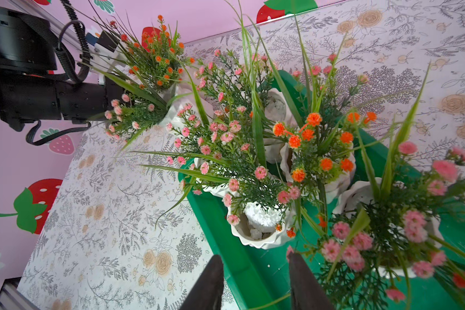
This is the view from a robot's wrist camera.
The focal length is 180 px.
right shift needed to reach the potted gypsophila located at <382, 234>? yep
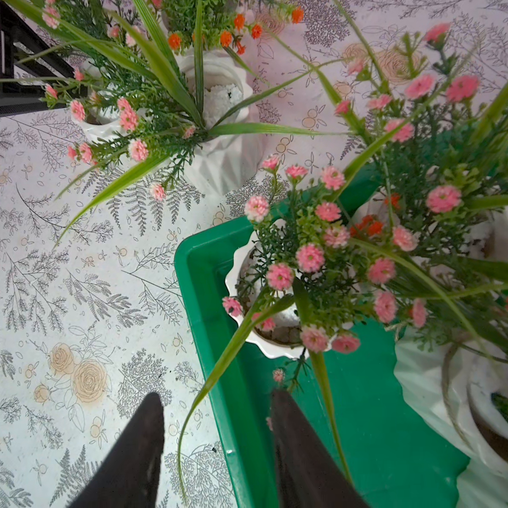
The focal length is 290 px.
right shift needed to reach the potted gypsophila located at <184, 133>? nope
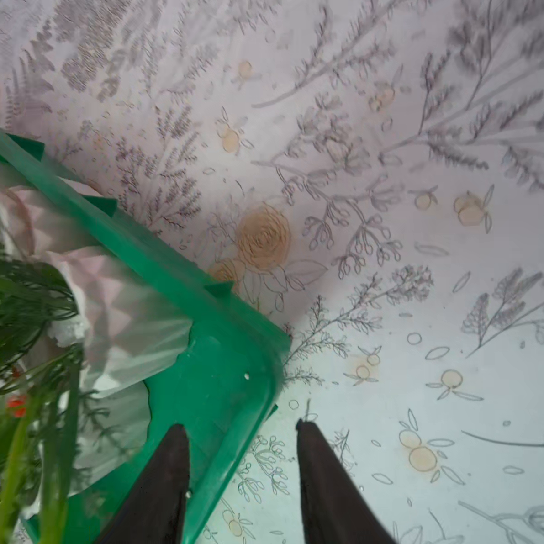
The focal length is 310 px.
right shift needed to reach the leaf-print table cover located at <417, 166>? yep
